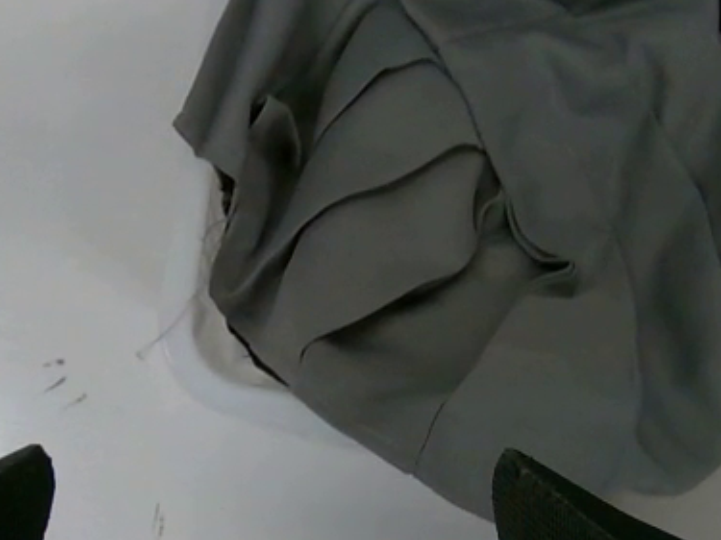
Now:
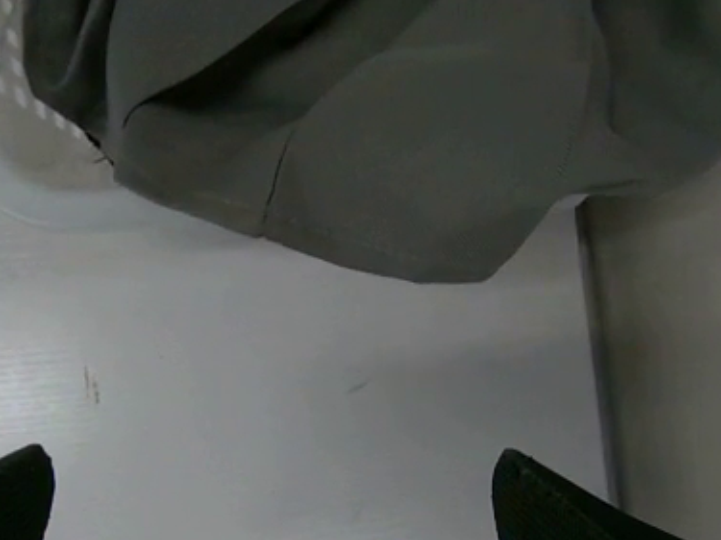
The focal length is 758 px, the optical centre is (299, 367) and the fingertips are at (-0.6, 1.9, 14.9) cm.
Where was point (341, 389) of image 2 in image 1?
out of view
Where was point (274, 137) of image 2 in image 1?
[429, 398]
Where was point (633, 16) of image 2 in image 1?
[653, 357]
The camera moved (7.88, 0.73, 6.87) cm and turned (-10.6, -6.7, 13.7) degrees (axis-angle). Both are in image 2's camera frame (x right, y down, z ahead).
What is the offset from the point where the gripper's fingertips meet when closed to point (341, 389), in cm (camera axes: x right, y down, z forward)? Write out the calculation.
In image 1: out of view, so can't triangulate
Depth by eye ≈ 34.7 cm
Right of the camera = (x - centre x) × depth / focal length = (341 - 299) × 34.7 / 758 = 1.9 cm
Down from the camera = (y - centre y) × depth / focal length = (389 - 367) × 34.7 / 758 = 1.0 cm
Offset = (right, down, depth) - fingertips = (1.9, 1.0, 34.7) - (-0.6, 1.9, 14.9) = (2.5, -0.9, 19.8) cm
If I closed now, would that point be between the fingertips? no
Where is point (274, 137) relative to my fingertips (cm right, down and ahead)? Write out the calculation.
In image 1: (429, 398)
Lens distortion: small
Without the rotation = (429, 398) rotated by (10.6, 6.7, -13.7) degrees = (511, 213)
Parallax in x = 511 - 274 = 237 px
Pixels from centre = 511 - 299 = 212 px
Depth = (focal length × move right - pixels from centre × move ahead) / parallax = (758 × 7.88 - 212 × 6.87) / 237 = (5973.04 - 1456.44) / 237 = 4516.6 / 237 = 19.1 cm
Right of the camera = (x - centre x) × depth / focal length = (274 - 299) × 19.1 / 758 = -0.6 cm
Down from the camera = (y - centre y) × depth / focal length = (137 - 367) × 19.1 / 758 = -5.8 cm
Offset = (right, down, depth) - fingertips = (-0.6, -5.8, 19.1) - (-0.6, 1.9, 14.9) = (0.0, -7.7, 4.2) cm
If I closed now, would that point be between the fingertips? no
